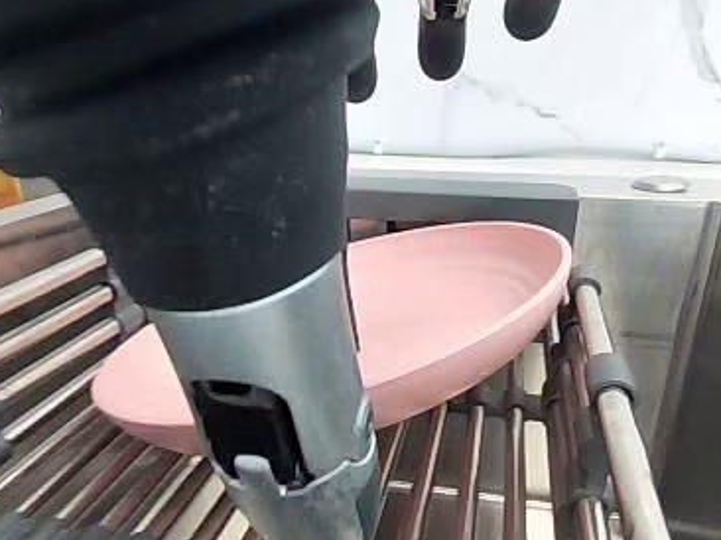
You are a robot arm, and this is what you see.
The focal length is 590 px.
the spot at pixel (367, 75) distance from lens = 13.5 cm.
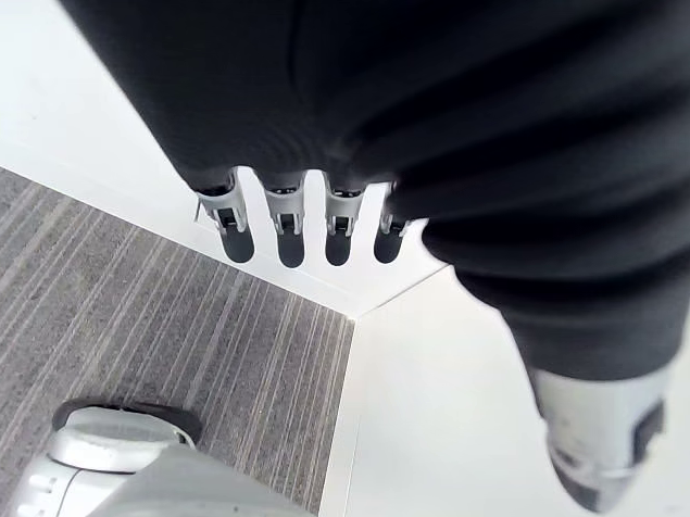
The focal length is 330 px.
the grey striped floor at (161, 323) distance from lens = 58.4 cm.
